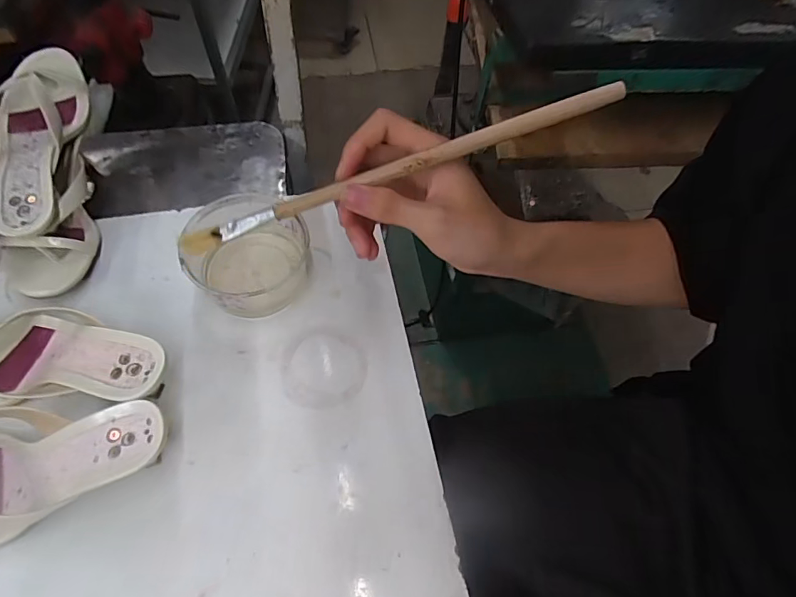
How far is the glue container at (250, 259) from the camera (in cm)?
47.4
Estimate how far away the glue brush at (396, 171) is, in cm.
27.4
